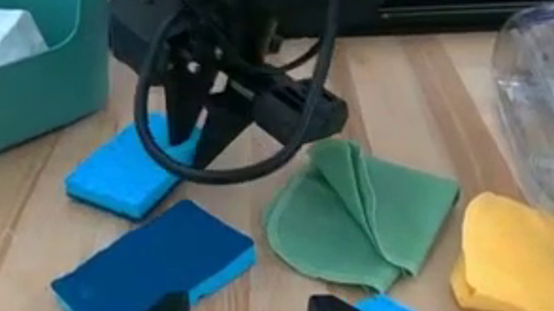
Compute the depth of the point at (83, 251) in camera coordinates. 37.0 centimeters
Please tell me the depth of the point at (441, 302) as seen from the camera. 34.0 centimeters
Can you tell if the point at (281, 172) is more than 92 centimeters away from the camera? no
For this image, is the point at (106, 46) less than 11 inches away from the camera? no
